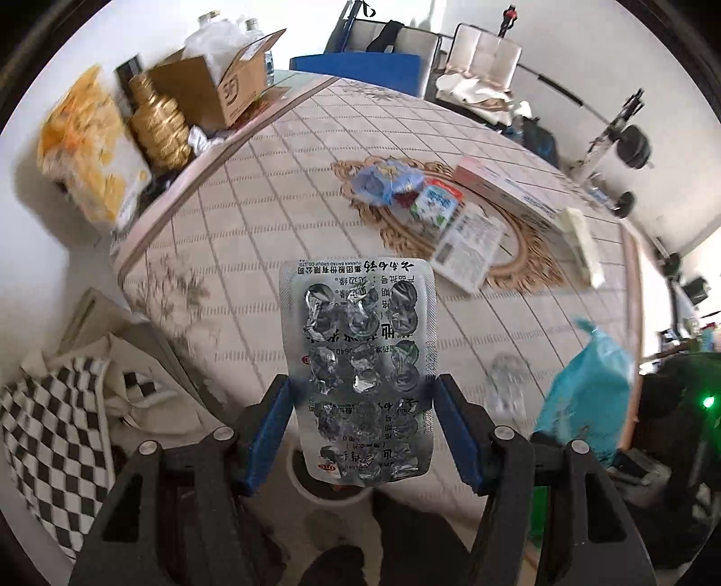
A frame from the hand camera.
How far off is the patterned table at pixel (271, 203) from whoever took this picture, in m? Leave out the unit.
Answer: 0.360
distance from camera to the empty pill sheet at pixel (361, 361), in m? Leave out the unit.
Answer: 0.121
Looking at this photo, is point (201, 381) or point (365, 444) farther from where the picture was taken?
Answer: point (201, 381)
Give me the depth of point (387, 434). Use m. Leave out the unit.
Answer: 0.121
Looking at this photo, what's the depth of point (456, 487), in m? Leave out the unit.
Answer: 0.247
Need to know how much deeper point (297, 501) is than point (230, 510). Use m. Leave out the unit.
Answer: 0.762
